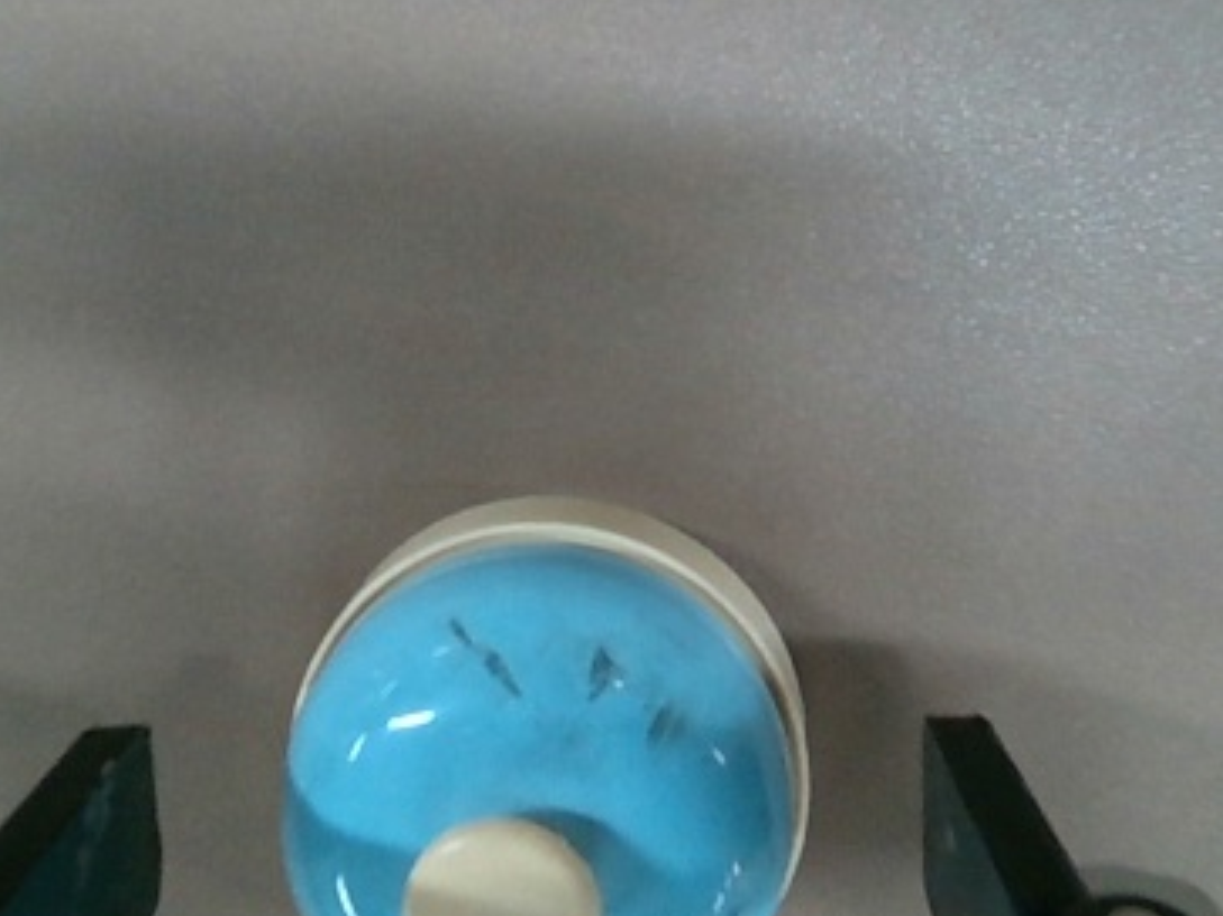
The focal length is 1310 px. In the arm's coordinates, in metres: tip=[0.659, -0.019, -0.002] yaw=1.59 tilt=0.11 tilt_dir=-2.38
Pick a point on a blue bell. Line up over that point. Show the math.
Blue bell: at (544, 820)
Where the gripper would land: (538, 745)
Offset right in the picture ≈ 0.005 m
Offset up in the picture ≈ 0.005 m (as if seen from straight overhead; perspective puts the point's pixel below the landing spot)
Picture right, in the arm's axes = (cos(yaw), sin(yaw)) = (cos(1.59), sin(1.59)) = (-0.019, 1.000)
Picture up, in the arm's axes = (-sin(yaw), cos(yaw)) = (-1.000, -0.019)
Move = offset right * picture right + offset up * picture up = 0.005 * (-0.019, 1.000) + 0.005 * (-1.000, -0.019) = (-0.005, 0.005) m
New position = tip + move = (0.659, -0.019) + (-0.005, 0.005) = (0.654, -0.014) m
Length of the move = sqrt((-0.005)^2 + 0.005^2) = 0.007 m
Lined up before the move (within 0.02 m)? 0.007 < 0.02, so yes
